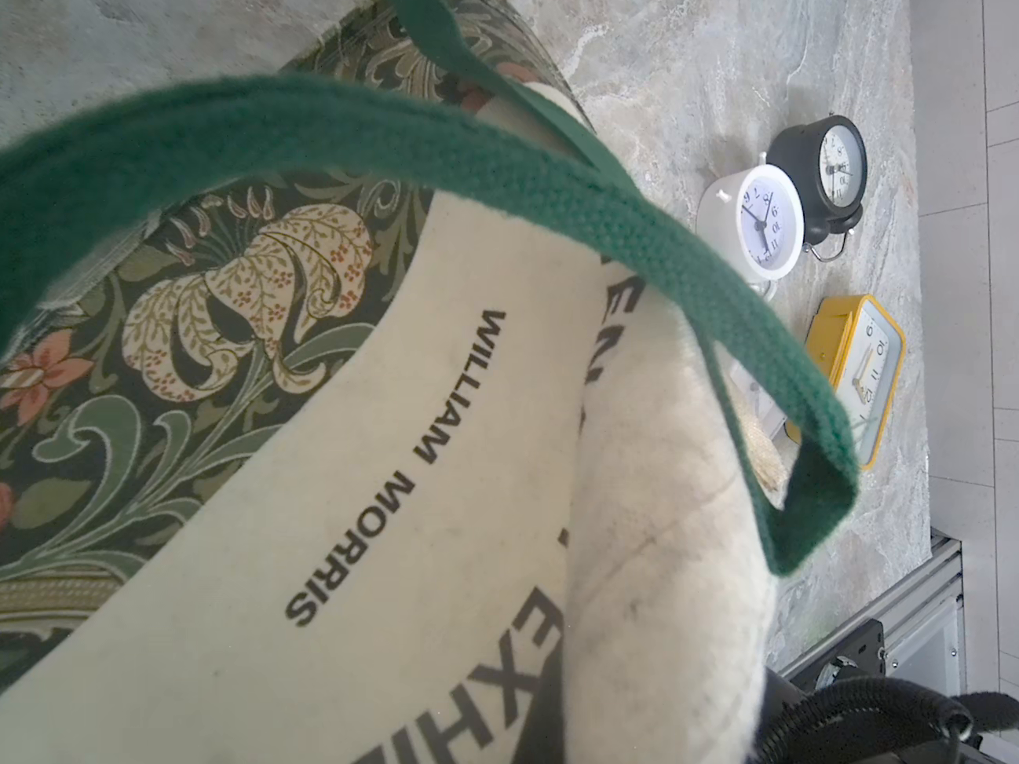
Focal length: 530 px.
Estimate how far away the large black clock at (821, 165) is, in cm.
47.4
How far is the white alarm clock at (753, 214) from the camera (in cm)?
45.0
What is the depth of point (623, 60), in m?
0.39
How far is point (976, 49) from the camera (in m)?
0.59
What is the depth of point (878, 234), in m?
0.60
